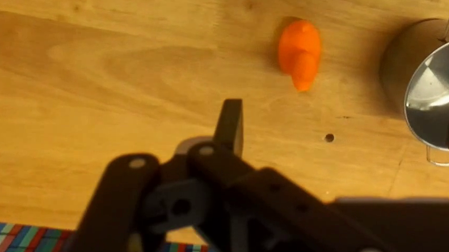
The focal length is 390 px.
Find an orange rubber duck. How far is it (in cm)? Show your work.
Pixel: (300, 39)
Opposite edges: (299, 20), (299, 91)
Size in the image = 91 - 20 = 71 px
Physical size ≈ 5.9 cm
Distance from the camera = focal length · physical size / size in the image = 390 · 5.9 / 71 = 32.4 cm
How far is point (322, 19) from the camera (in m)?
0.331
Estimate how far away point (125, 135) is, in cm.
35.9
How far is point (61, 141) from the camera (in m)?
0.358
